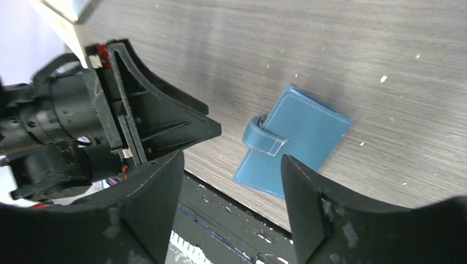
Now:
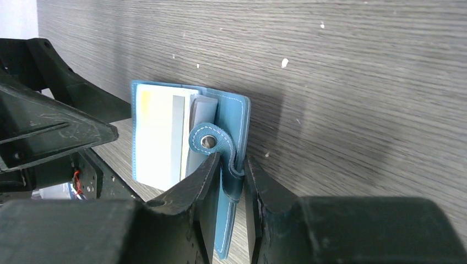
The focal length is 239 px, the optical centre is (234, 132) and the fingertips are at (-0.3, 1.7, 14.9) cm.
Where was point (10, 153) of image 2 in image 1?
[146, 148]
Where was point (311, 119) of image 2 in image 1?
[404, 118]
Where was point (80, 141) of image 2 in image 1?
[195, 136]
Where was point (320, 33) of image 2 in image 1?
[416, 61]
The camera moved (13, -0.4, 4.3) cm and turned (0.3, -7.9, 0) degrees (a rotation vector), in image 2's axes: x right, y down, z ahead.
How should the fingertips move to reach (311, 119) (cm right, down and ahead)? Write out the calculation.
Same point in image 1: (404, 118)
Lens distortion: small
Corrected for the turn = (404, 118) rotated by (-0.3, 7.9, 0) degrees = (459, 118)
Parallax in x = 459 − 311 = 148 px
Pixels from centre = 459 − 234 = 225 px
Depth = (focal length × move right − pixels from centre × move ahead) ÷ parallax = (239 × 13 − 225 × 4.3) ÷ 148 = (3107 − 967.5) ÷ 148 = 2139.5 ÷ 148 = 14.5 cm
Right of the camera = (x − centre x) × depth ÷ focal length = (311 − 234) × 14.5 ÷ 239 = 4.7 cm
Down from the camera = (y − centre y) × depth ÷ focal length = (119 − 132) × 14.5 ÷ 239 = -0.8 cm
Offset = (right, down, depth) − fingertips = (4.7, -0.8, 14.5) − (-0.3, 1.7, 14.9) = (5.0, -2.5, -0.4) cm
If I closed now, would that point be between the fingertips? no
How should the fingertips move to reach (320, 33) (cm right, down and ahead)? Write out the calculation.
Same point in image 1: (416, 61)
Lens distortion: small
Corrected for the turn = (416, 61) rotated by (-0.3, 7.9, 0) degrees = (474, 53)
Parallax in x = 474 − 320 = 154 px
Pixels from centre = 474 − 234 = 240 px
Depth = (focal length × move right − pixels from centre × move ahead) ÷ parallax = (239 × 13 − 240 × 4.3) ÷ 154 = (3107 − 1032) ÷ 154 = 2075 ÷ 154 = 13.5 cm
Right of the camera = (x − centre x) × depth ÷ focal length = (320 − 234) × 13.5 ÷ 239 = 4.9 cm
Down from the camera = (y − centre y) × depth ÷ focal length = (33 − 132) × 13.5 ÷ 239 = -5.6 cm
Offset = (right, down, depth) − fingertips = (4.9, -5.6, 13.5) − (-0.3, 1.7, 14.9) = (5.2, -7.3, -1.4) cm
If I closed now, would that point be between the fingertips? no
